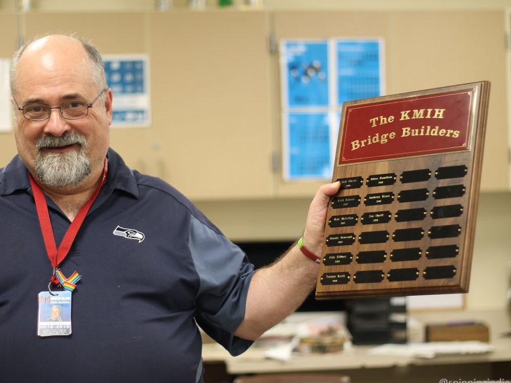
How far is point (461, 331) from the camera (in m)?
3.54
